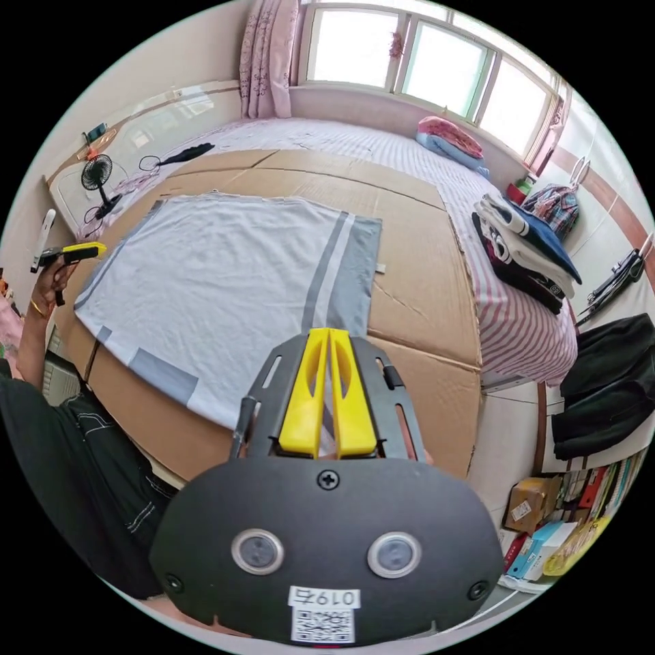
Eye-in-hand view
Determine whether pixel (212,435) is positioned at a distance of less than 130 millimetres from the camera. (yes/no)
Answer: no
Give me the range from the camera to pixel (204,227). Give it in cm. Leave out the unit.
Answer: 42.3
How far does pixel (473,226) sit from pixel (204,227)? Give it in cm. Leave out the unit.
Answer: 107.9
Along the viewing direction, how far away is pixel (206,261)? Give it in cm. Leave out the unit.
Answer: 37.3
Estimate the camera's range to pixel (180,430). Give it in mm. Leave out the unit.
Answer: 241
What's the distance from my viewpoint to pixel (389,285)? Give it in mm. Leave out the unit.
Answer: 400
